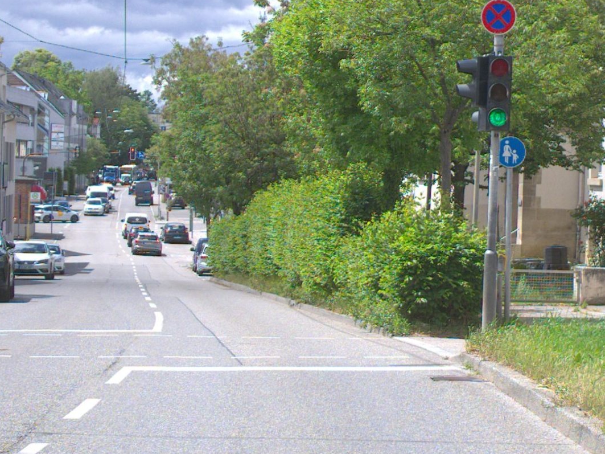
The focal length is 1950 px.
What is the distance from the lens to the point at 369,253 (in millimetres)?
29354

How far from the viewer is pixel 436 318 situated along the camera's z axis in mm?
25923

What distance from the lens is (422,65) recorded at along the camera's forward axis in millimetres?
27235

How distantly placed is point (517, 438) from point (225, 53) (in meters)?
62.7

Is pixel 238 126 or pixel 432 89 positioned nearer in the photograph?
pixel 432 89

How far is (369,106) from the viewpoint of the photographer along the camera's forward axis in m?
33.0

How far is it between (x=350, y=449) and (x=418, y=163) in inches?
798

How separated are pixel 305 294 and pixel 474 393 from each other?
2506 cm

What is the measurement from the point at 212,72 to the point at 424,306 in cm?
4883

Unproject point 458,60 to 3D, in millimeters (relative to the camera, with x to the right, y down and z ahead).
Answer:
(2332, -2474, 29175)

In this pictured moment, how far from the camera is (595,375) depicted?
16.2 m

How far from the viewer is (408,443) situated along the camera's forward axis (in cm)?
1321

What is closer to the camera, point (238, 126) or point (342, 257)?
point (342, 257)

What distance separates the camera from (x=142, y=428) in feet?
45.6

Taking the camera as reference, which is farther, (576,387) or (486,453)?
(576,387)

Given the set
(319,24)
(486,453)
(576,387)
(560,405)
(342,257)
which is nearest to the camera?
(486,453)

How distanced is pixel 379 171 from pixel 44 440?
921 inches

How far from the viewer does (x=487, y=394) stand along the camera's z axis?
665 inches

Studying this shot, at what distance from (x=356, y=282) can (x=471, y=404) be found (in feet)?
54.4

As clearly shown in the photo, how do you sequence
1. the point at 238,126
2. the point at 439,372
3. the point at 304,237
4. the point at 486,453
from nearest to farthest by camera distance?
the point at 486,453 → the point at 439,372 → the point at 304,237 → the point at 238,126

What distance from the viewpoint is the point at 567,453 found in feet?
42.1

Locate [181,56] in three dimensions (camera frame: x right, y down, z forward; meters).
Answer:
(-4.60, -6.45, 74.30)

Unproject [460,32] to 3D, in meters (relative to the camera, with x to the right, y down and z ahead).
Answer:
(2.19, -2.68, 27.06)
